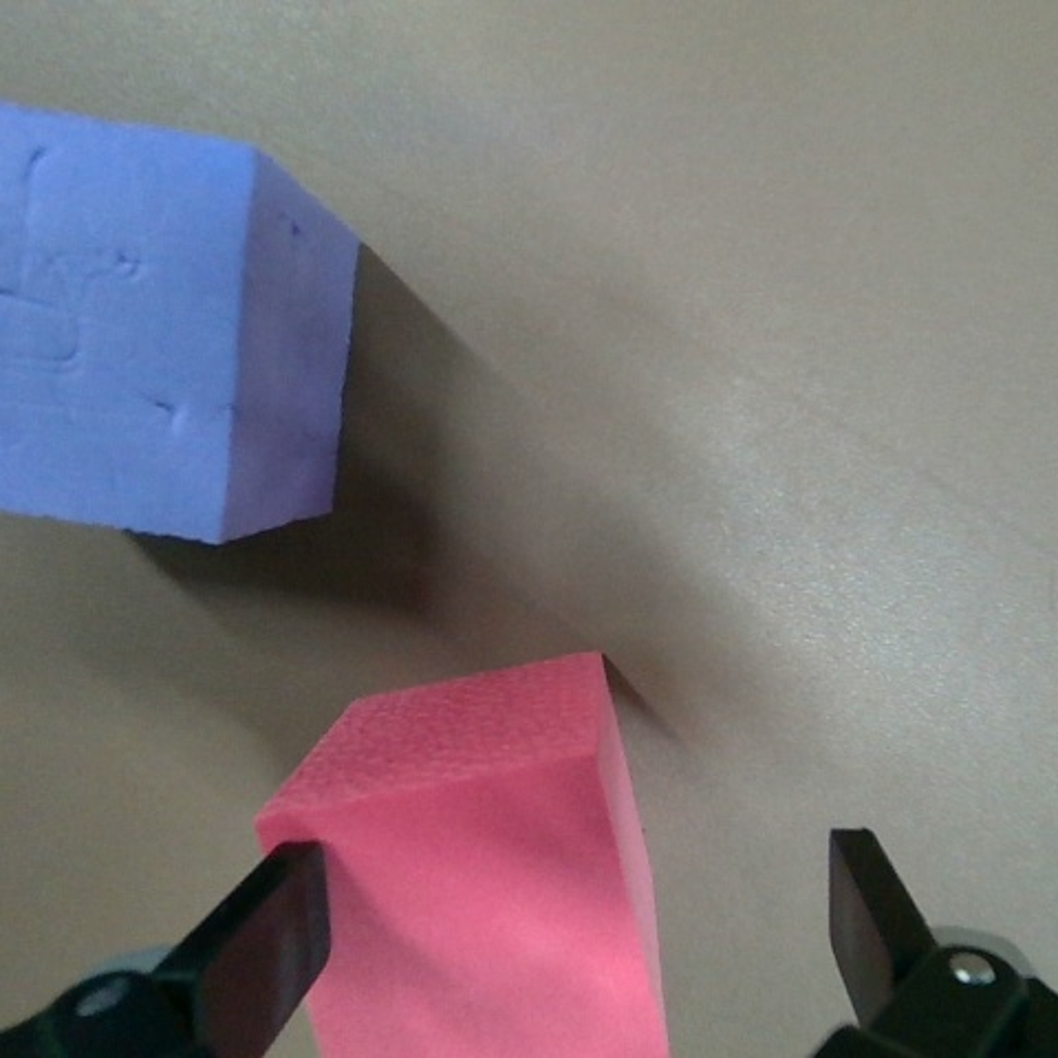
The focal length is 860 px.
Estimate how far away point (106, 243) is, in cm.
12.4
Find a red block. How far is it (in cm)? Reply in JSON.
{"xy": [481, 884], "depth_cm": 14.2}
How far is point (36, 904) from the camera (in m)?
0.202
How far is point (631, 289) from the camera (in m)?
0.188
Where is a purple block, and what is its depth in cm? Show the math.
Pixel: (126, 331)
Opposite edges: (96, 522), (155, 128)
Apparent span = √((155 − 96)² + (522 − 128)²) = 398 px
True span ≈ 5.9 cm
Distance = focal length × true span ÷ apparent span = 860 × 5.9 ÷ 398 = 12.7 cm
